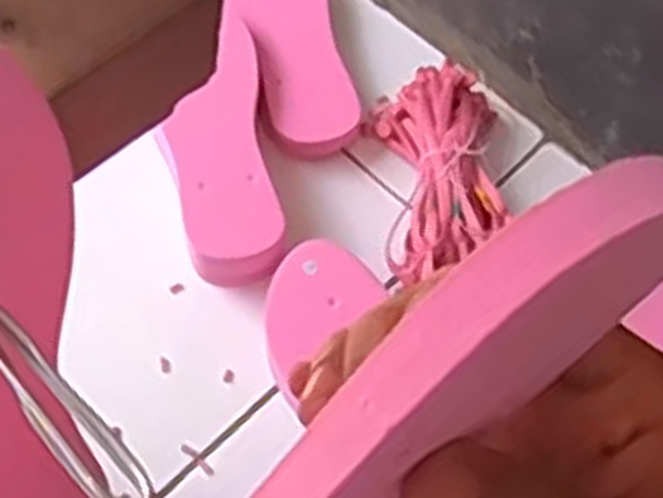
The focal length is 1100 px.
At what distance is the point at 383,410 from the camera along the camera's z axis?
0.18 m

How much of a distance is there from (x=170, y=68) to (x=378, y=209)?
2.030 feet

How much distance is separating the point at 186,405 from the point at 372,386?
2.099 feet

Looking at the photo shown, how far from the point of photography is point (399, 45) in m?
0.97

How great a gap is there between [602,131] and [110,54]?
2.243 feet

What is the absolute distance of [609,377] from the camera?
0.820ft

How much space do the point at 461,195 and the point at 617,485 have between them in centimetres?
58.4

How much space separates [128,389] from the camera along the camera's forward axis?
81.0 centimetres

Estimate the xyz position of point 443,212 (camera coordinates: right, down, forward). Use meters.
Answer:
(0.082, -0.028, 0.824)

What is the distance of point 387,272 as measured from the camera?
844 millimetres

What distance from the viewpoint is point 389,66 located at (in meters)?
0.97

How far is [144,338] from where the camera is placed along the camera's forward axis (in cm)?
82.2

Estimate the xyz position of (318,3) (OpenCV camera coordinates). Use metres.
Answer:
(-0.012, -0.215, 0.953)

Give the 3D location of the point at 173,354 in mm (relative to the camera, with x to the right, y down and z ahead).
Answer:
(-119, 79, 819)

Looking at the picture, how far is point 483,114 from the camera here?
2.954 ft

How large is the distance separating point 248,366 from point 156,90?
549 mm

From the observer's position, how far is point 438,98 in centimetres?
87.7
